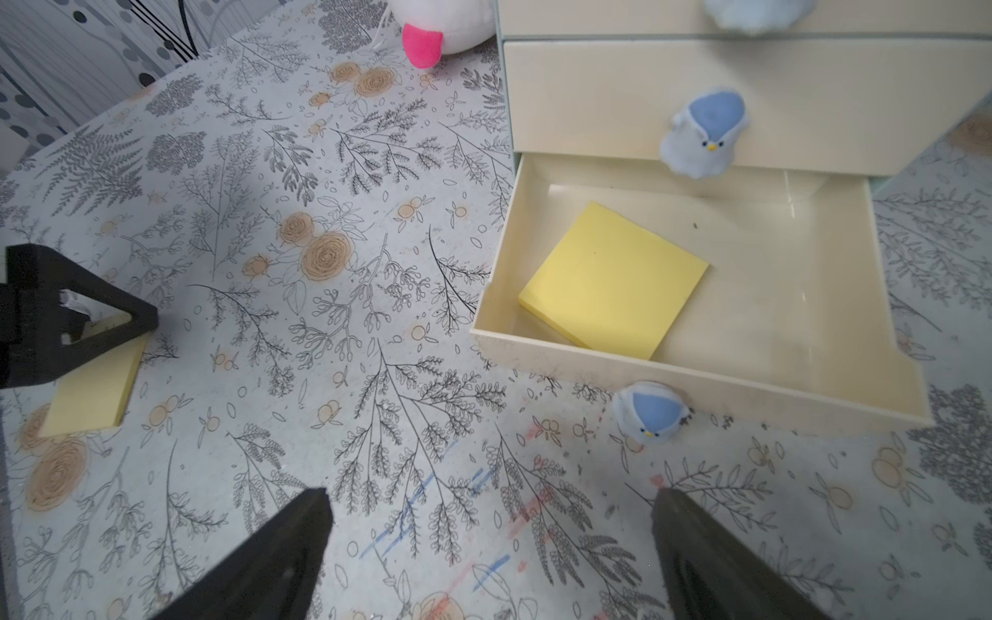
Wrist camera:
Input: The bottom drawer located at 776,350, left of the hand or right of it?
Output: right
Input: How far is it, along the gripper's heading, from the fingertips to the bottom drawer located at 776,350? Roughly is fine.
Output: 94 millimeters
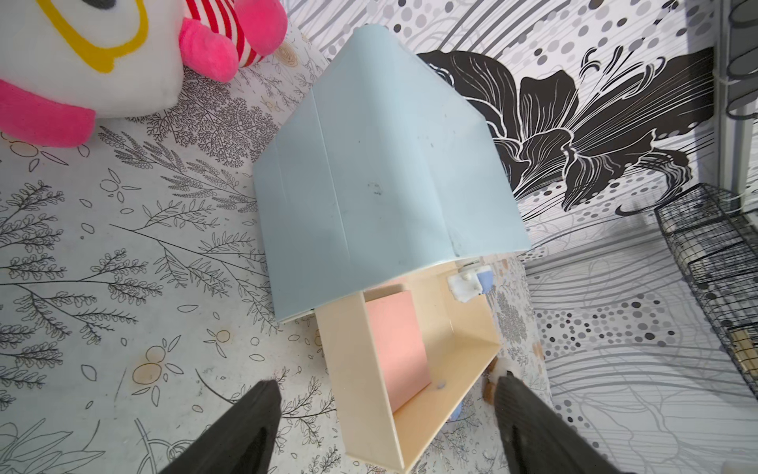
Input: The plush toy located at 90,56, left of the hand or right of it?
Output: left
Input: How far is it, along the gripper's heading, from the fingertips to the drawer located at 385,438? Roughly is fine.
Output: 22 millimeters
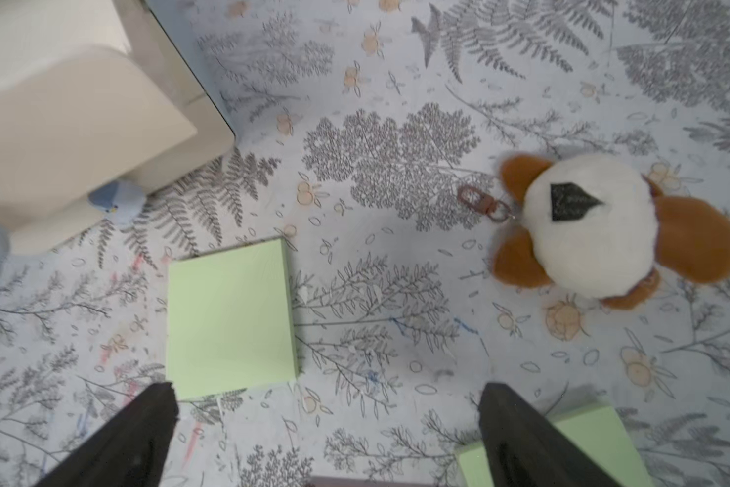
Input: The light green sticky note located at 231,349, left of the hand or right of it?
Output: left
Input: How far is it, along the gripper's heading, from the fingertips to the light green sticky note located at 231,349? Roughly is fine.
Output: 82 millimeters
